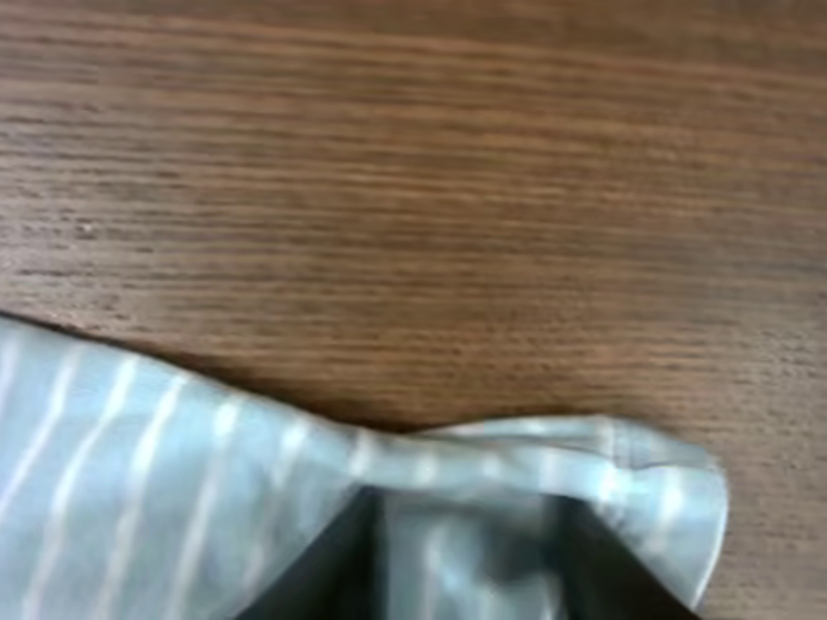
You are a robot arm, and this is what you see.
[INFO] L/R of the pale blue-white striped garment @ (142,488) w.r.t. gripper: Left
